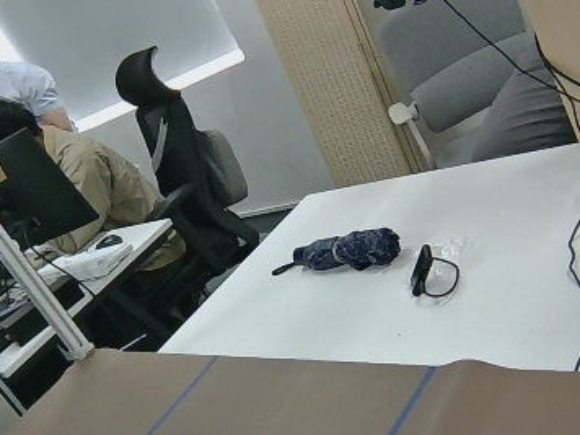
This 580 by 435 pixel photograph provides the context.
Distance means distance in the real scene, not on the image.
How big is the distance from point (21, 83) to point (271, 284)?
6.457 ft

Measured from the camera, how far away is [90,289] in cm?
212.2

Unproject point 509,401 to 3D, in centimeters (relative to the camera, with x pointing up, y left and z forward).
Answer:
(-18.4, -21.9, 75.7)

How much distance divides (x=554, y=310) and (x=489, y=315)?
0.093m

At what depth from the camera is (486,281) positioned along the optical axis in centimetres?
116.1

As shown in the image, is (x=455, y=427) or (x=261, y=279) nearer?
(x=455, y=427)

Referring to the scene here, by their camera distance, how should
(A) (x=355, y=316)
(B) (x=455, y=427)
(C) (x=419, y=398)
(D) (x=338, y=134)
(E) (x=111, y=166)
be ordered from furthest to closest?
(D) (x=338, y=134)
(E) (x=111, y=166)
(A) (x=355, y=316)
(C) (x=419, y=398)
(B) (x=455, y=427)

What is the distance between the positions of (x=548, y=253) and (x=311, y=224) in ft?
2.117

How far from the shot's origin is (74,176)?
7.931 ft

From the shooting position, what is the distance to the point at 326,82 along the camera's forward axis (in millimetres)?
2920

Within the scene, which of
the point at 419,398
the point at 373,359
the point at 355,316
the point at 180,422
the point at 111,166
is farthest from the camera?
the point at 111,166

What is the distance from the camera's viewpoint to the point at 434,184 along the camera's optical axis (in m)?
1.555

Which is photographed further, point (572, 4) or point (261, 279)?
point (261, 279)

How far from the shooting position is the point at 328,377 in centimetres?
95.2

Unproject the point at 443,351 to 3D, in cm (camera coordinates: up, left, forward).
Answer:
(-18.8, -21.5, 106.1)

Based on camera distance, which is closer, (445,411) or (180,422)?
(445,411)

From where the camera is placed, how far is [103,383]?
1.270m

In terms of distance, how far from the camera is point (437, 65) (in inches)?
101.20

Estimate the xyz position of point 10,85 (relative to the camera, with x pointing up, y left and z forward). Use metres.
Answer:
(0.537, 1.136, 3.044)

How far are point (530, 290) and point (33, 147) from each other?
1422 millimetres

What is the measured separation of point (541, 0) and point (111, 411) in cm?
92.2

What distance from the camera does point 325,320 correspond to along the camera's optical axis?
1.303 metres

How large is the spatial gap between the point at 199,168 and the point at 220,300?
1314mm
